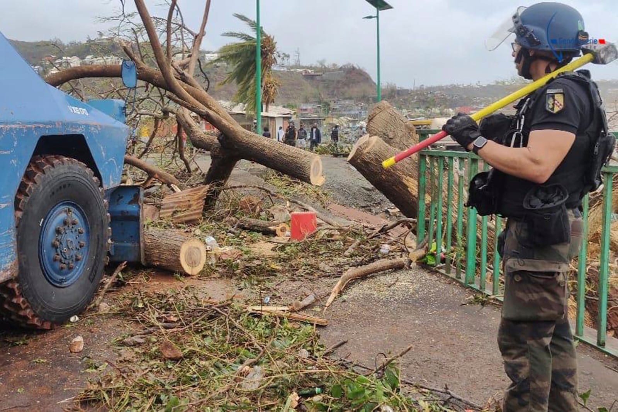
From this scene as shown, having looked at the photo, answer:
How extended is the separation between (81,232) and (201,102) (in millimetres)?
4709

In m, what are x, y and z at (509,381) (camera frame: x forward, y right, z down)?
(3.03, 1.10, 0.96)

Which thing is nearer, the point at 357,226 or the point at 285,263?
the point at 285,263

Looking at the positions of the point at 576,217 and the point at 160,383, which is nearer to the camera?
the point at 576,217

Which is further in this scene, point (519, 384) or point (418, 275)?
point (418, 275)

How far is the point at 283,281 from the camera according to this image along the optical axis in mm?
5148

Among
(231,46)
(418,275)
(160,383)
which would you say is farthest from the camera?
(231,46)

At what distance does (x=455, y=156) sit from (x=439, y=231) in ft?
2.64

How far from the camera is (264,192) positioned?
949 centimetres

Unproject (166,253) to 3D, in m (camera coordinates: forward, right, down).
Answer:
(5.27, -1.36, 0.46)

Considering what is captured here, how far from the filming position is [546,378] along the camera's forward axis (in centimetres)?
231

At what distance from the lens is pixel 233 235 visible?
24.2 ft

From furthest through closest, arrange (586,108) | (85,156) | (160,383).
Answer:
1. (85,156)
2. (160,383)
3. (586,108)

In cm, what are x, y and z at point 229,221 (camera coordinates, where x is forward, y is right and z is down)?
(792, -114, 23)

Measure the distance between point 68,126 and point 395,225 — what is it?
12.5 feet

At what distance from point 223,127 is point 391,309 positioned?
4098mm

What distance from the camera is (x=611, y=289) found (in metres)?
5.48

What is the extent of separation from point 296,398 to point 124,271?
3128mm

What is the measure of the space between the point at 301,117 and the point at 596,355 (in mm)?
38621

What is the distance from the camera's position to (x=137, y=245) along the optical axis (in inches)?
202

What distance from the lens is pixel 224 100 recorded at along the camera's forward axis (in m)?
63.4

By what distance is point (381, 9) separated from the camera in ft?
82.6

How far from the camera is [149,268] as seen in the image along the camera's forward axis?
5492 mm
